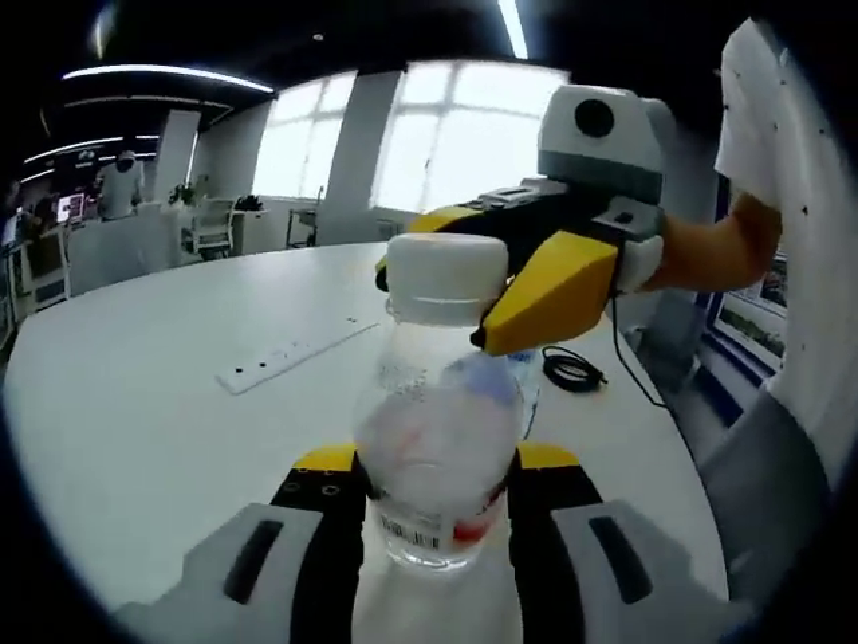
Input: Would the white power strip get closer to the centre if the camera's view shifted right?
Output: no
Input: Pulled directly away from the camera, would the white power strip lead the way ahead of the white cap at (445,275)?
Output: yes
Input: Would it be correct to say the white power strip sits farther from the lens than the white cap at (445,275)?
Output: yes
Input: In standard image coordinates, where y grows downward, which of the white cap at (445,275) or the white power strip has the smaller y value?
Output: the white cap
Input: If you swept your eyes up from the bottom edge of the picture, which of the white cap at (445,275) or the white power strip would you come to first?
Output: the white power strip
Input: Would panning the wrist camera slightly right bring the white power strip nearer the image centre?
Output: no
